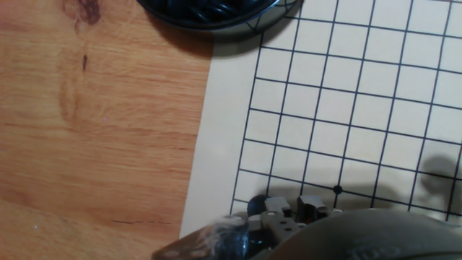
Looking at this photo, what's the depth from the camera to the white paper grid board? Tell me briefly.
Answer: Somewhere near 225 mm.
